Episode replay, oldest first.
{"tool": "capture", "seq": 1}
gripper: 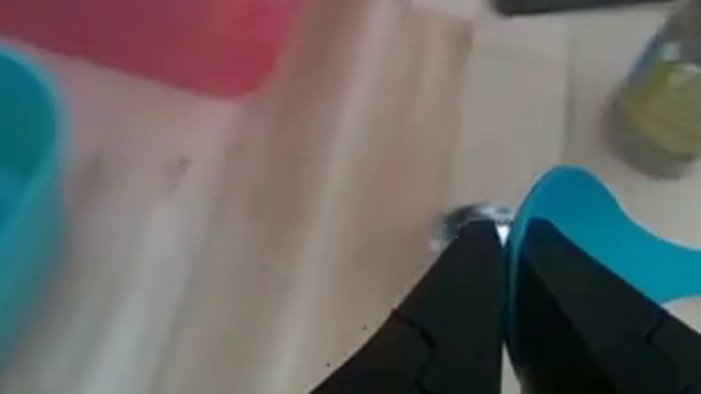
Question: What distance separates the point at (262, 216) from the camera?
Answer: About 26.0 cm.

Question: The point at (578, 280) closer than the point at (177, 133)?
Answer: Yes.

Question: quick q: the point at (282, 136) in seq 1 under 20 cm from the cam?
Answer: No.

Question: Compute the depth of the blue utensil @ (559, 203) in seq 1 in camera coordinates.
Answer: About 11.8 cm.

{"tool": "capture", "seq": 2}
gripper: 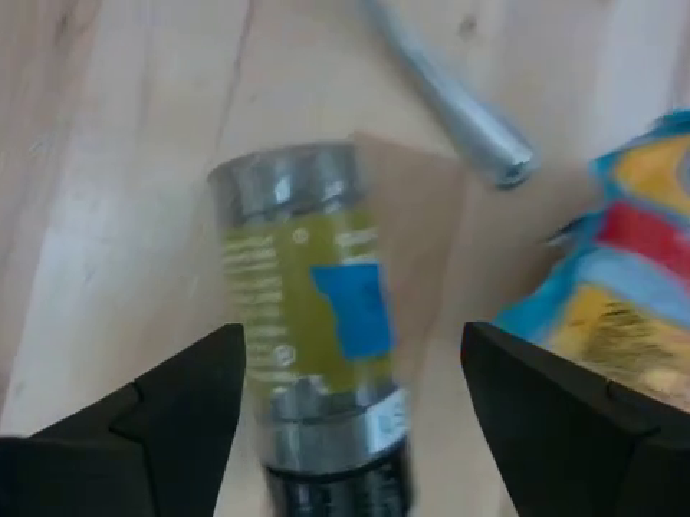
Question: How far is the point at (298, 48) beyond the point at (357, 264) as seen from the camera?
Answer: About 3.7 cm.

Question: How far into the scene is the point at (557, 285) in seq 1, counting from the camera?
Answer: About 8.2 cm.

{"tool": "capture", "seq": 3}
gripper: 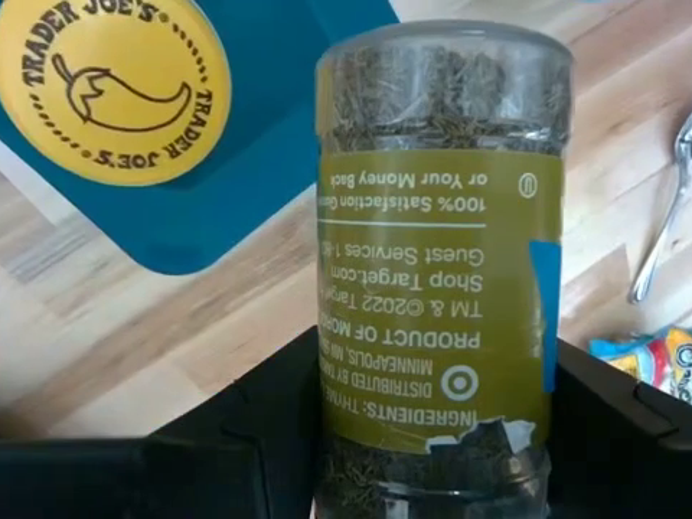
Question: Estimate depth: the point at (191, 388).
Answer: About 27.7 cm.

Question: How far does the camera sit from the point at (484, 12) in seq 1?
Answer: About 31.7 cm.

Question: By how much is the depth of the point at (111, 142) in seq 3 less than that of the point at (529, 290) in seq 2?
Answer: 6.6 cm.

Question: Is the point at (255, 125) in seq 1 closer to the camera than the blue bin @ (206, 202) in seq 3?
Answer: No.

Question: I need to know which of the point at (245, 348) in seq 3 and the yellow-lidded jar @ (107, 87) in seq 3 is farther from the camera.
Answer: The point at (245, 348) in seq 3.

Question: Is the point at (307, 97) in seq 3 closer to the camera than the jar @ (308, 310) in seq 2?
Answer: No.

